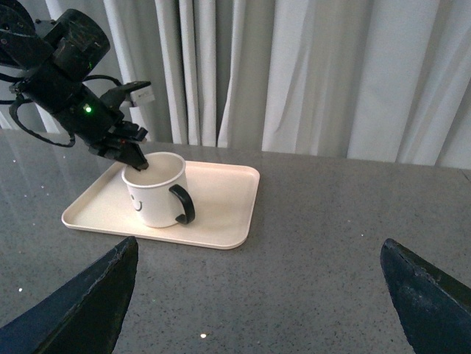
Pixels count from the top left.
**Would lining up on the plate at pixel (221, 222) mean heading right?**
no

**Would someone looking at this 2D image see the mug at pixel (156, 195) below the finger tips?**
No.

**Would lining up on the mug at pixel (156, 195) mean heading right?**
no

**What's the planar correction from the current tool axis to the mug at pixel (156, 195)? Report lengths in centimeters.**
Aligning the claw with the mug at pixel (156, 195) in the end effector's frame takes 12.2 centimeters to the left and 15.9 centimeters down.

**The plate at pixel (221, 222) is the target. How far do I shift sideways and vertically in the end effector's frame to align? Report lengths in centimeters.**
Go 3.1 centimeters to the left and 22.5 centimeters down.

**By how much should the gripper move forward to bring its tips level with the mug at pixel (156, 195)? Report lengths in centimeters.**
27.6 centimeters or so.

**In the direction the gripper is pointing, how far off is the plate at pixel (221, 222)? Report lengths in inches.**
Roughly 11.8 inches ahead of the tips.

